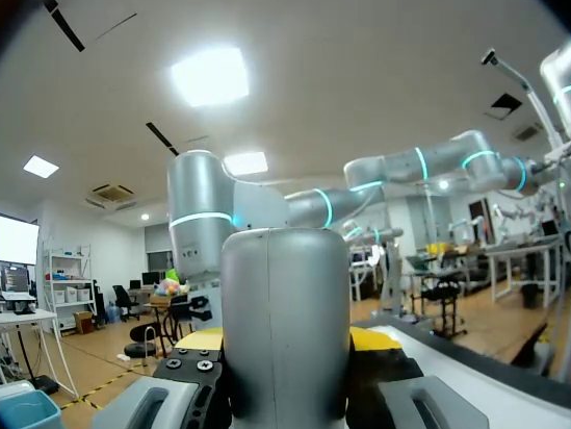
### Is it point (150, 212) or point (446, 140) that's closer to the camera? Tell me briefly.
Looks like point (446, 140).

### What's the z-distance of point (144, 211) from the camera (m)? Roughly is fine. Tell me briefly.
It's about 4.2 metres away.

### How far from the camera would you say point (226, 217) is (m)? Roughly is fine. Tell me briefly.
I'd say 0.3 metres.

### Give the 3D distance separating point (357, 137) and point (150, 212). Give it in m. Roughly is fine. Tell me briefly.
~4.4 metres

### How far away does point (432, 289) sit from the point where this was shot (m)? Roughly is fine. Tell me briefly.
Looks like 2.0 metres.

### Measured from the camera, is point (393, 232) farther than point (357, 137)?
no

